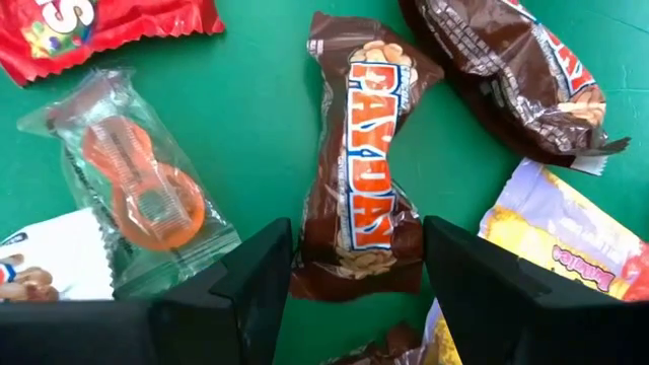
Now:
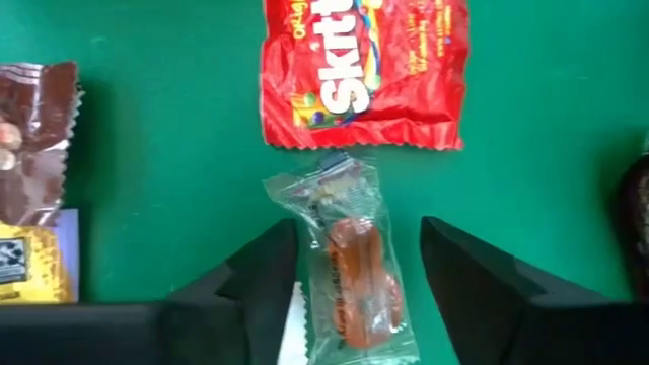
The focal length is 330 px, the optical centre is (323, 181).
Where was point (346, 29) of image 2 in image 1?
out of view
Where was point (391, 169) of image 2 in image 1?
[156, 73]
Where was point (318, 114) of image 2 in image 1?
[52, 39]
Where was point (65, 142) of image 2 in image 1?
out of view
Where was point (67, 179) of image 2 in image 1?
out of view
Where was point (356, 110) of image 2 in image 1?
[85, 22]
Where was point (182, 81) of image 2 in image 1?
out of view
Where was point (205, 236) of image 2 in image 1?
out of view
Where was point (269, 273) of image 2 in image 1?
on the gripper
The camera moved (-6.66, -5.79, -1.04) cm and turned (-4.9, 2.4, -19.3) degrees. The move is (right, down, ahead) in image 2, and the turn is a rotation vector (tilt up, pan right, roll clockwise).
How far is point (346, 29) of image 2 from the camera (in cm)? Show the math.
In image 1: out of view, so can't triangulate
Estimated depth ≈ 10.2 cm
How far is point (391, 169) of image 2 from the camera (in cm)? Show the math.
In image 1: (156, 73)
Lens distortion: small
With the camera's turn undone = (156, 73) rotated by (4.9, -2.4, 19.3) degrees = (185, -17)
Parallax in x = 185 - 391 = -206 px
Pixels from centre = 185 - 323 = -138 px
Depth = (focal length × move right - pixels from centre × move ahead) / parallax = (330 × (-6.66) - (-138) × (-1.04)) / (-206) = (-2197.8 - 143.52) / (-206) = -2341.32 / (-206) = 11.4 cm
